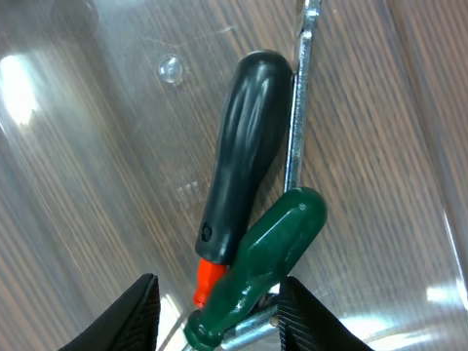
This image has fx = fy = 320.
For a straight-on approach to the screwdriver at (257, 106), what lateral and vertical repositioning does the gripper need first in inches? Right by 0.5 in; up by 1.9 in
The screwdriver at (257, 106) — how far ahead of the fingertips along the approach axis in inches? 1.2 in
